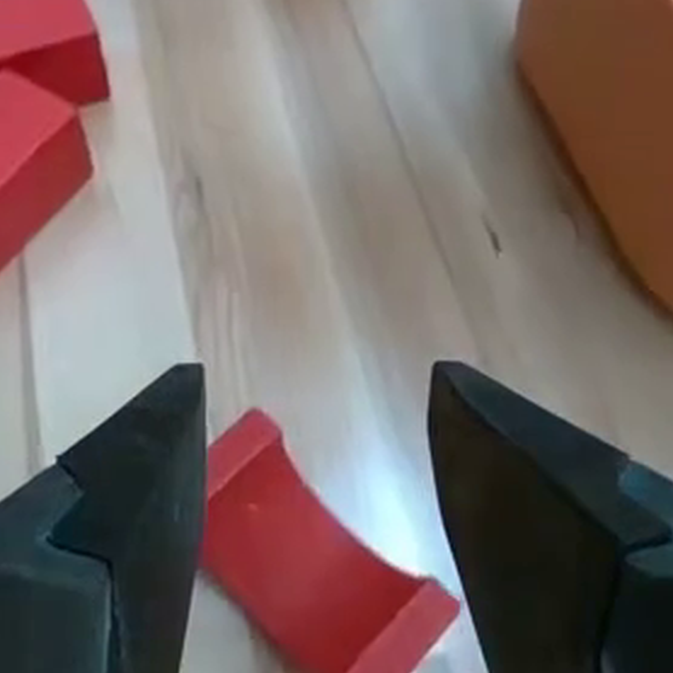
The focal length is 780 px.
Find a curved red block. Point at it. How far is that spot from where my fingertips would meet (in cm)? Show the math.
Where the fingertips would meet: at (310, 402), depth ≈ 10.9 cm
Curved red block: at (315, 558), depth ≈ 18.0 cm
Forward = object depth - fingertip depth = 18.0 - 10.9 = 7.1 cm
Right of the fingertips ≈ 0.8 cm
Down from the fingertips ≈ 4.8 cm
Straight-line distance = √(forward² + right² + down²) = √(7.1² + 0.8² + 4.8²) = 8.6 cm
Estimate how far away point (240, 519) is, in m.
0.177
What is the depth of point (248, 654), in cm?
17.7
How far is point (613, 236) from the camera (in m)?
0.235
